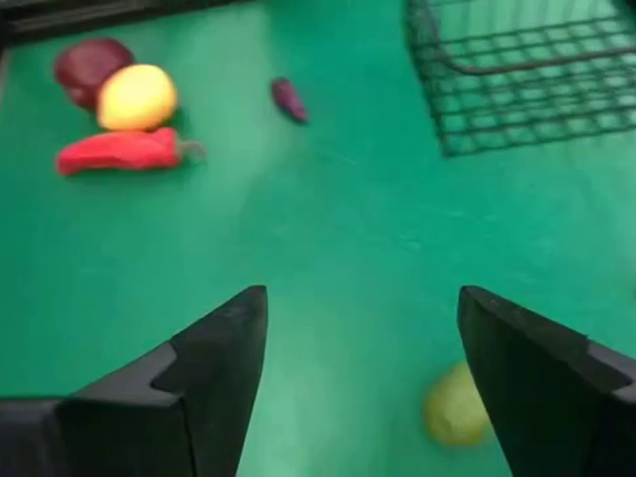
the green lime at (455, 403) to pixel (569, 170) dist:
239 mm.
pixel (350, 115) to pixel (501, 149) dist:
146 mm.
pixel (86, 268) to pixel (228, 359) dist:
350 mm.
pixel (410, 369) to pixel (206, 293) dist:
169 mm.
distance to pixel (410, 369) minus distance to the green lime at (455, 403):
50 mm.
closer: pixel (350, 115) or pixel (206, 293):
Pixel (206, 293).
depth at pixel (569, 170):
367 mm.
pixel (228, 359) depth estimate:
75 mm.
